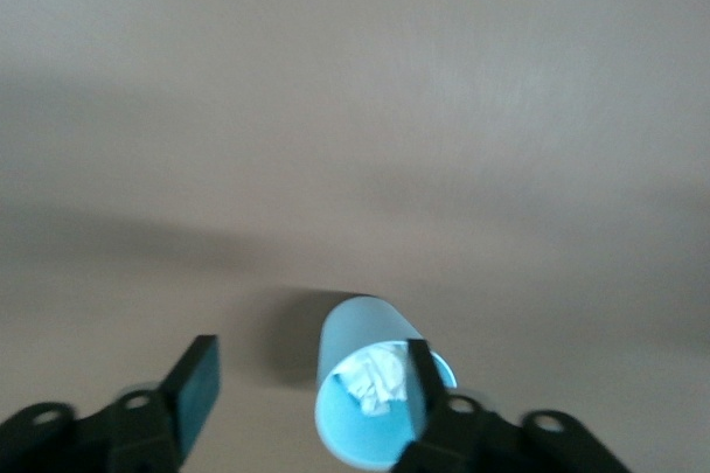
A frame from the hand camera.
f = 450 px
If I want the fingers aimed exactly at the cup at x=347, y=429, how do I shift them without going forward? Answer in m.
Move the gripper 0.014 metres right and 0.066 metres down.
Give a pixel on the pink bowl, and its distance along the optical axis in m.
I can't find the pink bowl in this picture.
